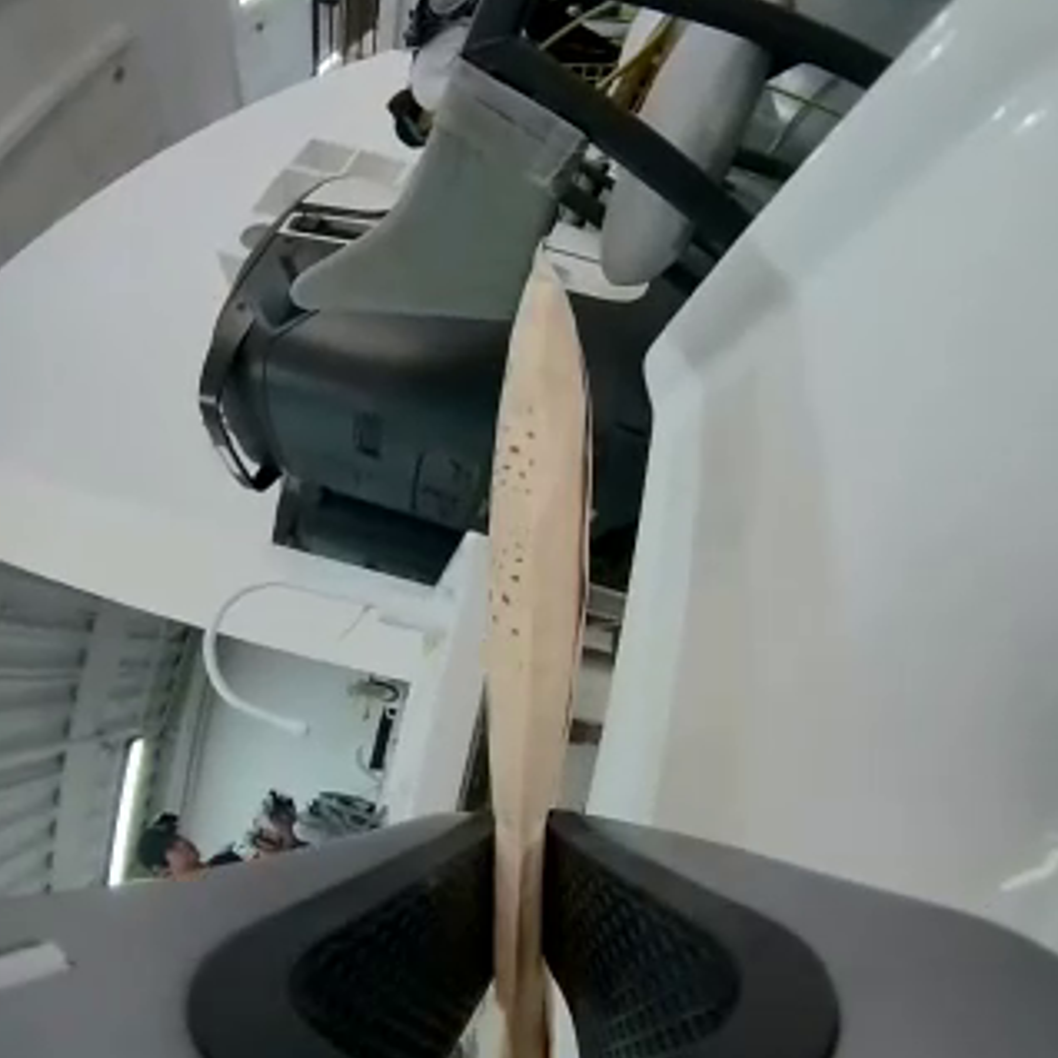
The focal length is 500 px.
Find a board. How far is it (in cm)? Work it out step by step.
Position in the image: (540, 504)
Edge pixels: (487, 727), (570, 730)
Size in pixels = sqrt((570 - 487)**2 + (730 - 727)**2) = 83 px
True size ~ 1.7 cm
Distance = focal length * true size / size in pixels = 500 * 1.7 / 83 = 10.2 cm
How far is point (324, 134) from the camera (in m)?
2.184
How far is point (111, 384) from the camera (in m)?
1.841
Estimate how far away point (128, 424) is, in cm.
183.4
